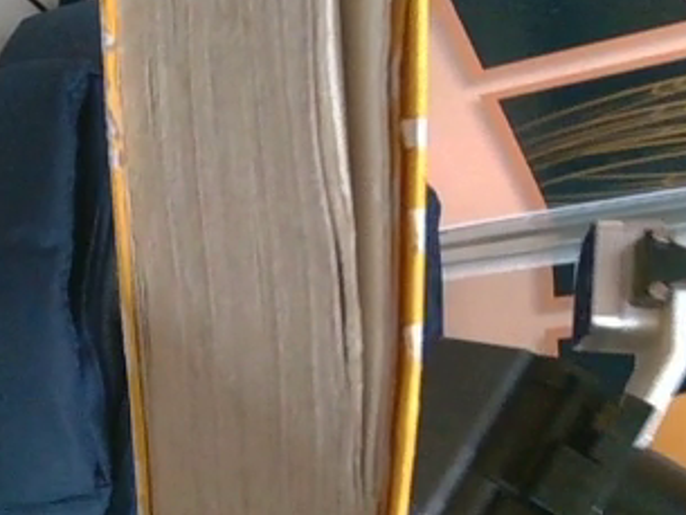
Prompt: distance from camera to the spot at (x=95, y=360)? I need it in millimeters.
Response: Around 286 millimeters.

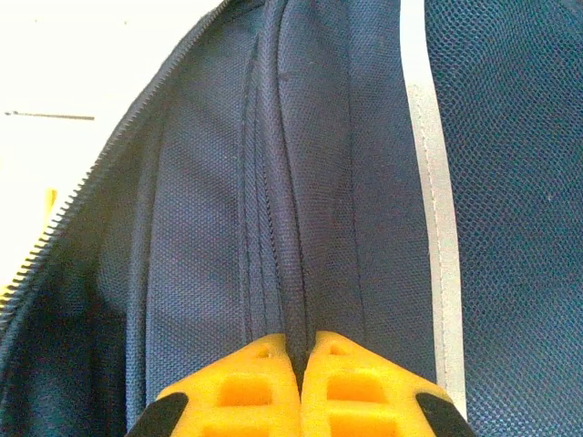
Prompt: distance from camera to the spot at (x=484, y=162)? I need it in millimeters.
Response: Around 109 millimeters.

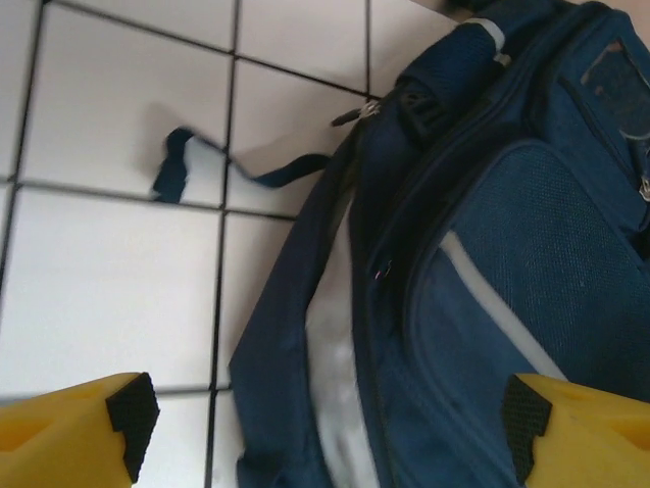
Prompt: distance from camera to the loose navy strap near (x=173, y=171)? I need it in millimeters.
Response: Around 221 millimeters.

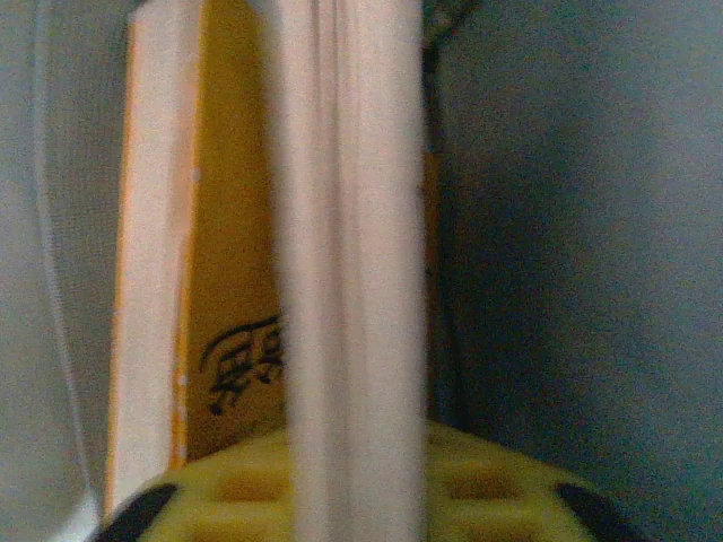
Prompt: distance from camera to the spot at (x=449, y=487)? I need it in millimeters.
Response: Around 69 millimeters.

